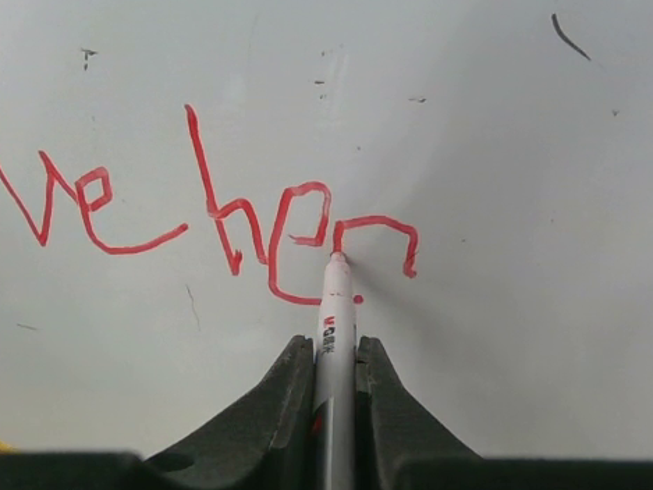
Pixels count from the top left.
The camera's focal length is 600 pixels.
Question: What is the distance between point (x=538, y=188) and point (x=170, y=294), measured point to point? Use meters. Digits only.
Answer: 0.135

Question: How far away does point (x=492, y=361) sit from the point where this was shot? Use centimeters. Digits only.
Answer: 18.9

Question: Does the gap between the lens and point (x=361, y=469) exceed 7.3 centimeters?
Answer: yes

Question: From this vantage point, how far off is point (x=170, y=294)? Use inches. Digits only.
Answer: 8.7

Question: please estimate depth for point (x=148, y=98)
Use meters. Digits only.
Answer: 0.178

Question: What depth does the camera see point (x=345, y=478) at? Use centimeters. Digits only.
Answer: 9.6

